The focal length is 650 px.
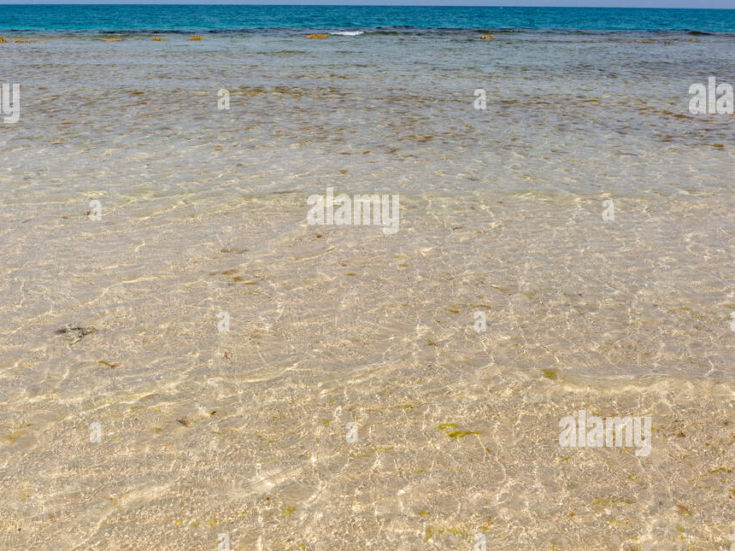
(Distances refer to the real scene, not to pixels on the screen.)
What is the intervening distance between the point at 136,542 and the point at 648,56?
128 feet

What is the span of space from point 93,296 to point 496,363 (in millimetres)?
3865

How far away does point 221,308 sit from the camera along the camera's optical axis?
6.13 m

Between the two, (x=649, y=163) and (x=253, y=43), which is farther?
(x=253, y=43)

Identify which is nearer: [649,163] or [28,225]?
[28,225]

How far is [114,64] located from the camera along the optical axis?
2861cm

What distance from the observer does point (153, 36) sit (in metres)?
51.2

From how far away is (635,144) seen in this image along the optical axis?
1328 cm

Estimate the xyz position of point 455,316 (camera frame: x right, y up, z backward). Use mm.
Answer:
(812, -377, -6078)

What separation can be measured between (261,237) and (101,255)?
183 centimetres

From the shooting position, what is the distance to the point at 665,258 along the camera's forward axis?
7486mm

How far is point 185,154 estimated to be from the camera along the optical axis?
39.0ft

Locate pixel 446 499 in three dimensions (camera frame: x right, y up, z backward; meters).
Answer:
(0.46, -1.32, -3.90)

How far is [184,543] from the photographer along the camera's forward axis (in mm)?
3518

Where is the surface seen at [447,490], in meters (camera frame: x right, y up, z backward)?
(0.48, -1.29, -3.97)

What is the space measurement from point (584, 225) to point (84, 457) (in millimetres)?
6599

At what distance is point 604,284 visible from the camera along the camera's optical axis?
22.4 ft

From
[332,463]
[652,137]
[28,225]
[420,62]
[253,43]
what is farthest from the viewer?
[253,43]

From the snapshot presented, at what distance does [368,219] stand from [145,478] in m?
5.26

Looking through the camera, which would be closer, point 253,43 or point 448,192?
point 448,192

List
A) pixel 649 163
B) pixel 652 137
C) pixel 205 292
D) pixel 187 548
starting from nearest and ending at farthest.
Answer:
pixel 187 548 < pixel 205 292 < pixel 649 163 < pixel 652 137

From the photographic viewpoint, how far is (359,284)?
22.0 ft

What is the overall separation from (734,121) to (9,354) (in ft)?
55.3
